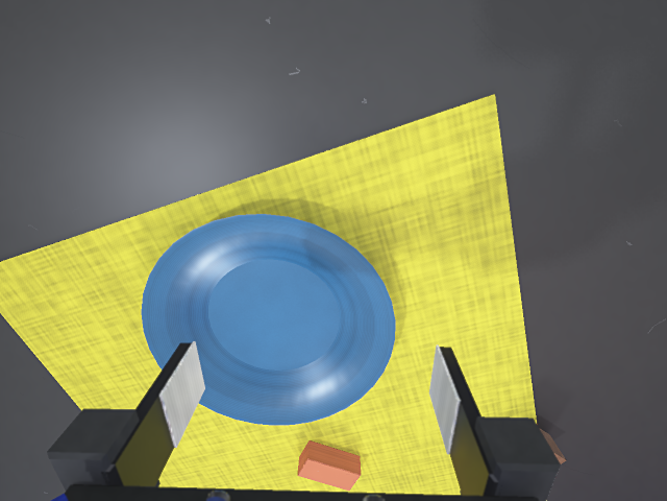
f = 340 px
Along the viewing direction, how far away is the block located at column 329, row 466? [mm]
257 mm
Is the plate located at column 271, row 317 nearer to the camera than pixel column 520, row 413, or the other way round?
the plate located at column 271, row 317
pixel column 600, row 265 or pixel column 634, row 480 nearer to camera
pixel column 600, row 265
